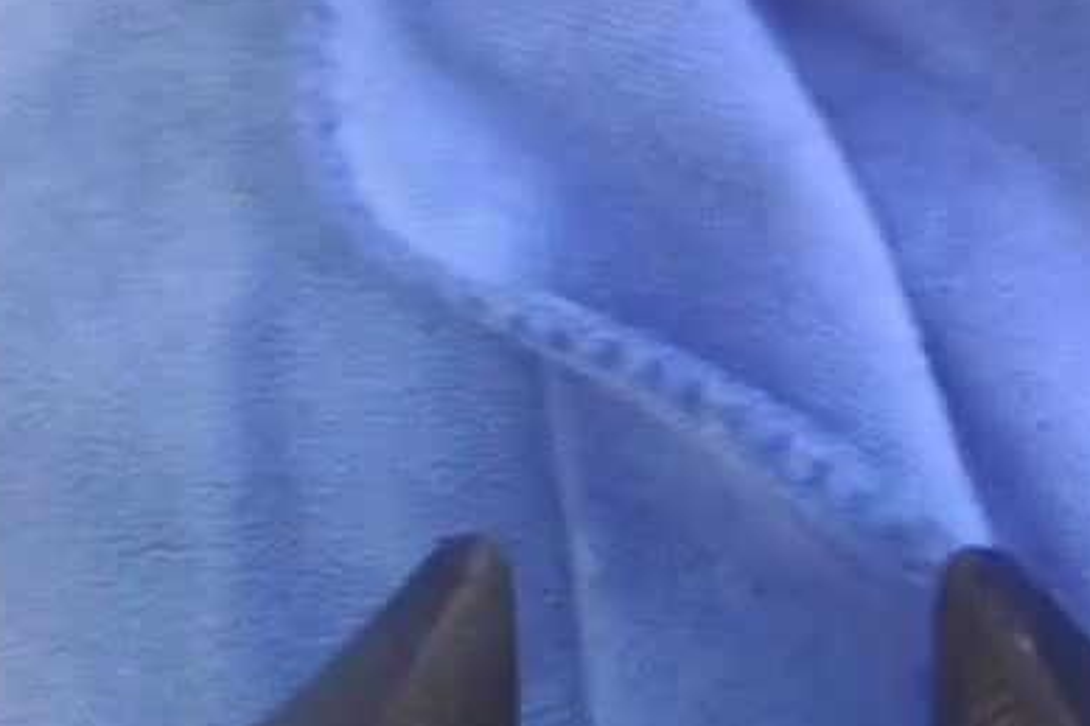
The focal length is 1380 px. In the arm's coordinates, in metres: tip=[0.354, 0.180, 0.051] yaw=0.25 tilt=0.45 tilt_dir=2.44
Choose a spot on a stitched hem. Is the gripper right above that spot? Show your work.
Stitched hem: pixel (668, 382)
Spot straight below the gripper: (779, 586)
Gap right in the image ≈ -0.011 m
Gap up in the image ≈ 0.021 m
Image right, in the arm's axes = (cos(yaw), sin(yaw)) = (cos(0.25), sin(0.25)) = (0.969, 0.247)
Image up, in the arm's axes = (-sin(yaw), cos(yaw)) = (-0.247, 0.969)
Move = gap right × image right + gap up × image up = -0.011 × (0.969, 0.247) + 0.021 × (-0.247, 0.969) = (-0.016, 0.018) m
Target = tip + move = (0.354, 0.180) + (-0.016, 0.018) = (0.338, 0.198) m
Length of the move = √((-0.016)² + 0.018²) = 0.024 m
Lined up (within 0.02 m)? 0.024 ≥ 0.02, so no
